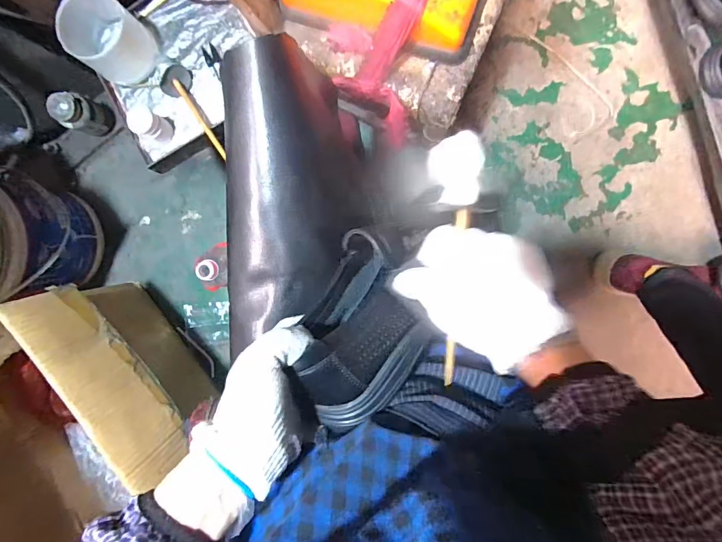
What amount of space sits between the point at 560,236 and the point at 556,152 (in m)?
0.164

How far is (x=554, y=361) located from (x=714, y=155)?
2.293ft

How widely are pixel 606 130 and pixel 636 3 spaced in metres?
0.253

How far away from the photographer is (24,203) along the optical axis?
0.632 metres

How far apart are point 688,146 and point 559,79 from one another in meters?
0.281

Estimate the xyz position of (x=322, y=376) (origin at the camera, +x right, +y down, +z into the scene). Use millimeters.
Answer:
(-31, 81, 303)

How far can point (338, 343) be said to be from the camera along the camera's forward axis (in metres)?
0.308

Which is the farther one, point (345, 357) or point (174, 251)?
point (174, 251)

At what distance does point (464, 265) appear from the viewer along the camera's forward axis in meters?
0.314

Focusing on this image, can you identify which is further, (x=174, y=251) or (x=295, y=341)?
(x=174, y=251)

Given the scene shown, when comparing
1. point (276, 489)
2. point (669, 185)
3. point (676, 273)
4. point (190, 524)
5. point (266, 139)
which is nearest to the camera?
point (190, 524)

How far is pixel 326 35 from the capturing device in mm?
487

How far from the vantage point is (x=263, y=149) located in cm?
33.7

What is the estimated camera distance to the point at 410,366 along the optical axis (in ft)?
1.123

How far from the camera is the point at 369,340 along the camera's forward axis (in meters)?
0.323

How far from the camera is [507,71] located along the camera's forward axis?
0.770 meters

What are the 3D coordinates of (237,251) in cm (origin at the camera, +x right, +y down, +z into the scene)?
(-12.1, -1.9, 36.8)

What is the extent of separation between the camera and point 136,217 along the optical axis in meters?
0.811

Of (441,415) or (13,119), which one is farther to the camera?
(13,119)

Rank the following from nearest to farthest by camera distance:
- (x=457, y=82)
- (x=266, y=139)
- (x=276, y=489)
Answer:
(x=276, y=489) → (x=266, y=139) → (x=457, y=82)

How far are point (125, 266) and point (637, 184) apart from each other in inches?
42.28

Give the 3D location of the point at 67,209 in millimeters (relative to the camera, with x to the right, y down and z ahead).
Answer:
(-551, -115, 689)

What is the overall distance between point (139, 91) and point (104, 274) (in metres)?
0.481
